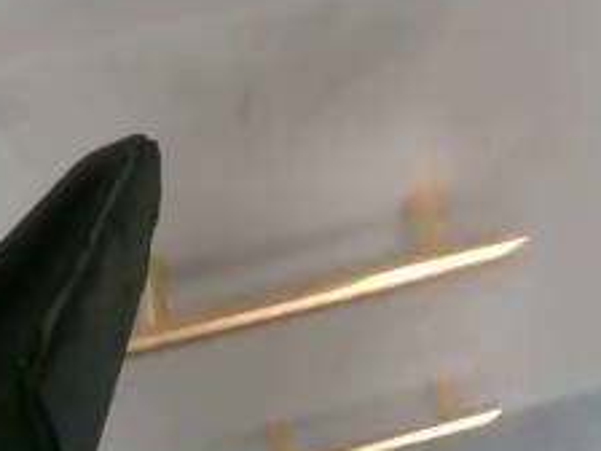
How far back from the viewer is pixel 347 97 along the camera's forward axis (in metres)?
0.319

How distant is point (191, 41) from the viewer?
0.911 ft

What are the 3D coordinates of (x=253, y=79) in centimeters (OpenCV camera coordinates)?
(-1.5, -4.9, 30.0)

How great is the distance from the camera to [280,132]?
32.8 cm

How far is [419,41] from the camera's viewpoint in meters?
0.300

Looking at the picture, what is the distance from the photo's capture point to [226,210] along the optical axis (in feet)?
1.197

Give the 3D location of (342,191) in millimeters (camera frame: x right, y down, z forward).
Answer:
(19, -14, 372)

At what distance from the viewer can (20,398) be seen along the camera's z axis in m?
0.088

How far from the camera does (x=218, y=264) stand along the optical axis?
15.72 inches

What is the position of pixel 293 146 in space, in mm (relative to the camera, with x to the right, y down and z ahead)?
(-1, -30, 336)

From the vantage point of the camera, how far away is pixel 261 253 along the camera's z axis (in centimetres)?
40.0

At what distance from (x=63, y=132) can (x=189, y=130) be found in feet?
0.134

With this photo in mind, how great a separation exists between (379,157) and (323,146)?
0.092 feet

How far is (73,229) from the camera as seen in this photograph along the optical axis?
104 mm
